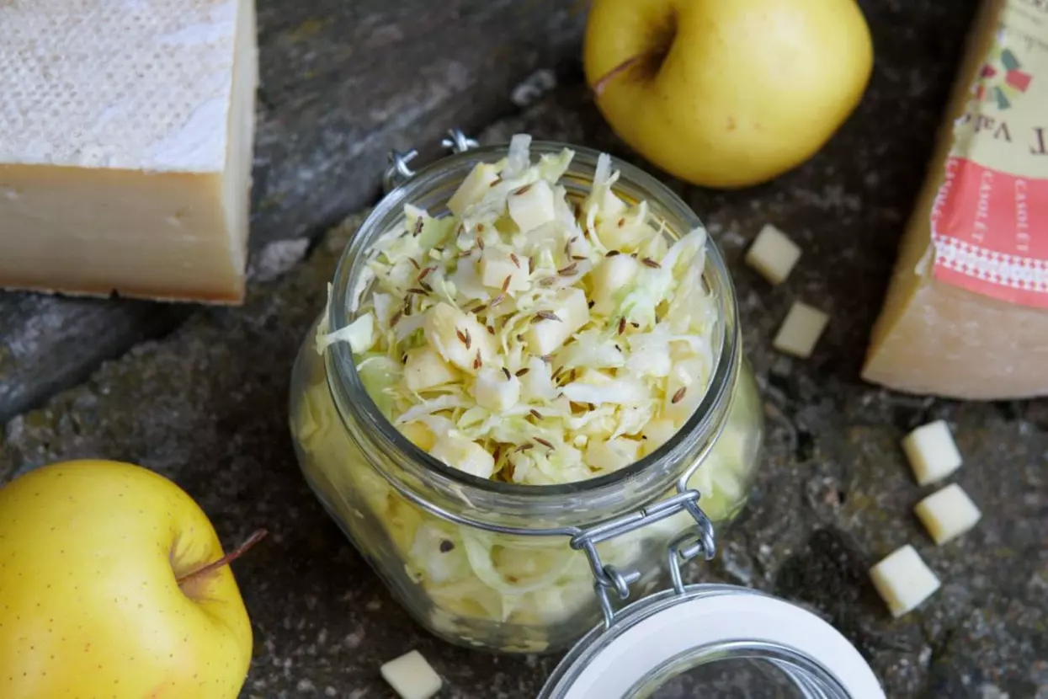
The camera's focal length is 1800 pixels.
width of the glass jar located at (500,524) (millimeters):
107
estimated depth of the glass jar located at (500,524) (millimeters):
403
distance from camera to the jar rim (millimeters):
389
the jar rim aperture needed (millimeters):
93
